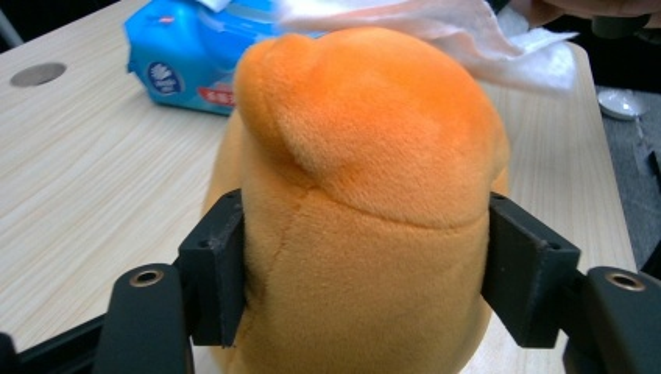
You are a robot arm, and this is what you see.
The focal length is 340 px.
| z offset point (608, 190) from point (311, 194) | 15.8 centimeters. |
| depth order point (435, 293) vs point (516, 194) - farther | Point (516, 194). |
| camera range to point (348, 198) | 6.0 centimeters. |
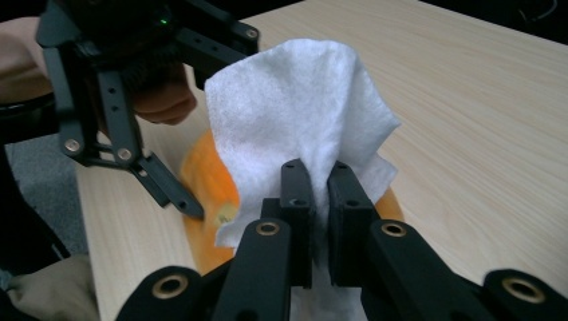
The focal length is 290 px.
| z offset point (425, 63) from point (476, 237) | 17.1 centimeters. |
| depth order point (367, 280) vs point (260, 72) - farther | Point (260, 72). |
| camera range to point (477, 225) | 21.8 centimeters. |
